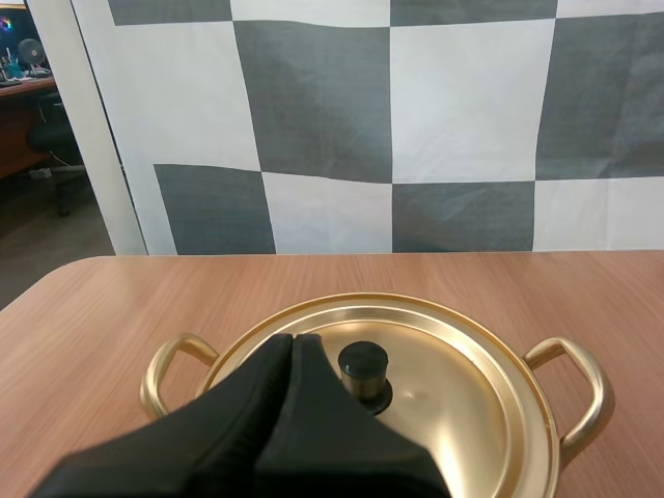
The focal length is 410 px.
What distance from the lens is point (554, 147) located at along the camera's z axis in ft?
1.40

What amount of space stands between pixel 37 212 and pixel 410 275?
3.01 m

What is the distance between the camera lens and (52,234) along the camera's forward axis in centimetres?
230.1

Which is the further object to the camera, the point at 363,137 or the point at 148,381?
the point at 363,137

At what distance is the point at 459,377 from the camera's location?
0.21m

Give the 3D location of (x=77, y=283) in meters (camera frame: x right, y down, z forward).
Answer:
(-0.284, 0.039, 0.433)

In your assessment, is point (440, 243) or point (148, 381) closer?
point (148, 381)

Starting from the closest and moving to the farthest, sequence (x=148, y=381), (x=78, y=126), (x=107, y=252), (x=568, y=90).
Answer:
(x=148, y=381) → (x=568, y=90) → (x=78, y=126) → (x=107, y=252)

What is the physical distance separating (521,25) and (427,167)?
160mm

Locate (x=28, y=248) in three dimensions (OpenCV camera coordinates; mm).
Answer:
(-1689, 2, 2169)

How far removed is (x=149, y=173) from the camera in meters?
0.52

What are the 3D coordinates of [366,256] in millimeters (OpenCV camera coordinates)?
(31, 10, 456)

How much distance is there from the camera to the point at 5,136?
9.113ft

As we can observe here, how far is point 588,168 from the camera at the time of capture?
43.0 cm

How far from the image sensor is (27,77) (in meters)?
2.99

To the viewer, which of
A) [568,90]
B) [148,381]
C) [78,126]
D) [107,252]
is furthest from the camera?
[107,252]

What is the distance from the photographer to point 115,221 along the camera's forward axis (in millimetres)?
547

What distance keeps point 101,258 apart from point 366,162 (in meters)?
0.33

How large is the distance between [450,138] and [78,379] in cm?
40.7

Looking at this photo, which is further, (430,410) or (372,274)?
(372,274)

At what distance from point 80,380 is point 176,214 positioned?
10.91 inches

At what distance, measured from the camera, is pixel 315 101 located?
1.394 feet

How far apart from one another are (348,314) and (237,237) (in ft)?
1.03
